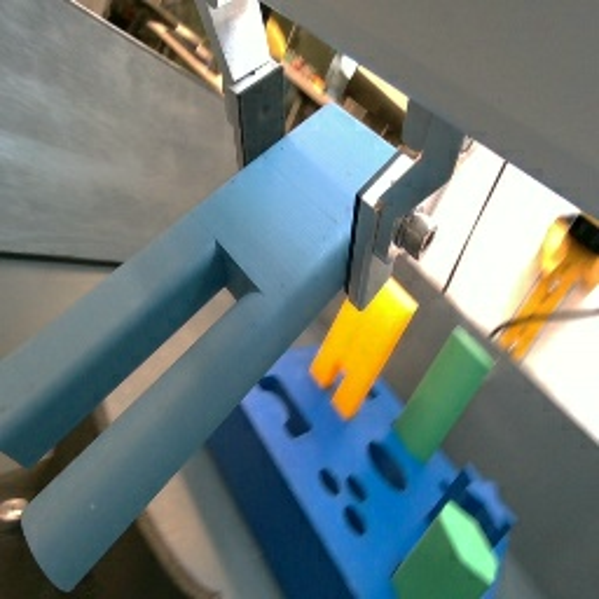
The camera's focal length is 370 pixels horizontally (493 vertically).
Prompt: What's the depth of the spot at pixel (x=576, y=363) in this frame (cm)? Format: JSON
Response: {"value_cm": 50.8}

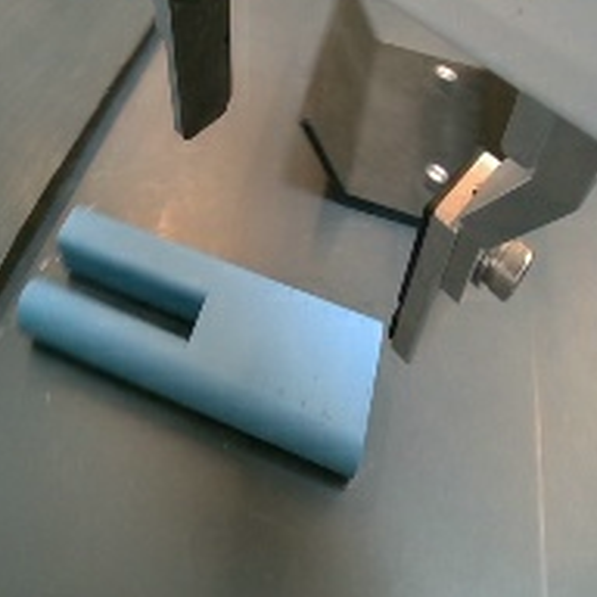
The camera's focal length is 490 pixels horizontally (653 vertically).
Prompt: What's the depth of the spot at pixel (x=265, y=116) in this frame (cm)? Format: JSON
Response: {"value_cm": 30.1}

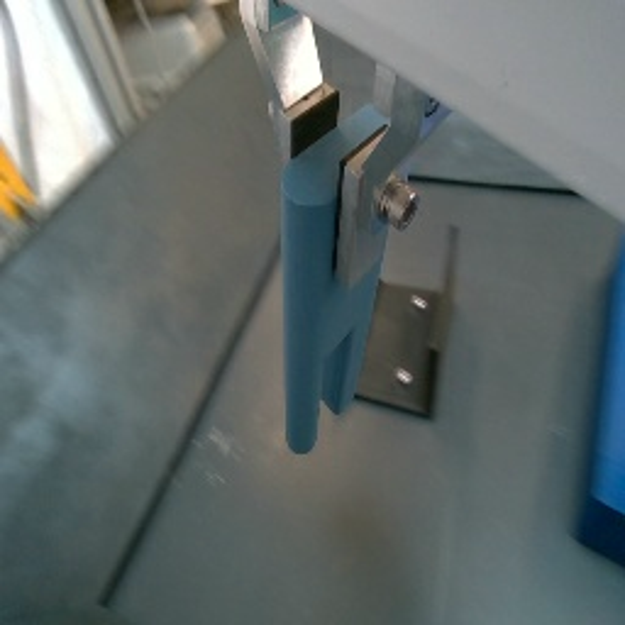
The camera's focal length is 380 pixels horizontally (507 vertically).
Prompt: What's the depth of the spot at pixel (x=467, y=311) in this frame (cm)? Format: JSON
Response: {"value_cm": 40.7}

